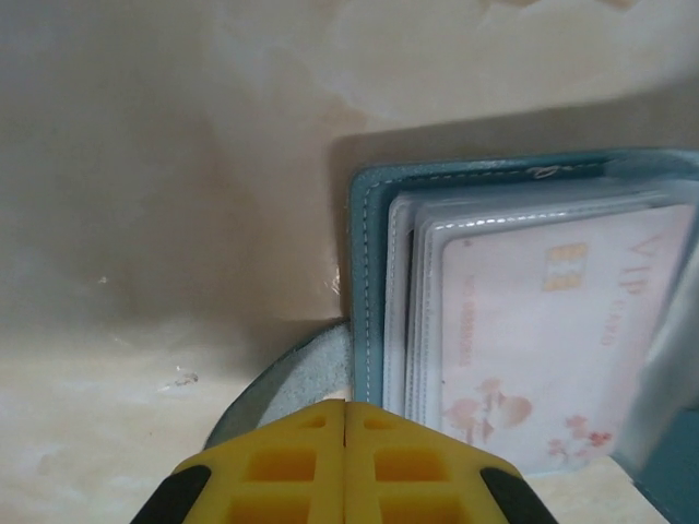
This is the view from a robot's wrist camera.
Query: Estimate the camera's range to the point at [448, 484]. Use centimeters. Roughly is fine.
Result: 6 cm, roughly.
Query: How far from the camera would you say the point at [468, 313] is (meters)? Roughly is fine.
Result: 0.09 m, roughly.
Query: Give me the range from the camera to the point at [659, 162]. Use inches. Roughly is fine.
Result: I'd estimate 4 in.
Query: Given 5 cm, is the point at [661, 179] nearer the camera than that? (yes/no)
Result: no
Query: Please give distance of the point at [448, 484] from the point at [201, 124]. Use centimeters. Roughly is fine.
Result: Estimated: 8 cm.
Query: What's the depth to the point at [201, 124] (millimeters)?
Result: Its depth is about 83 mm.
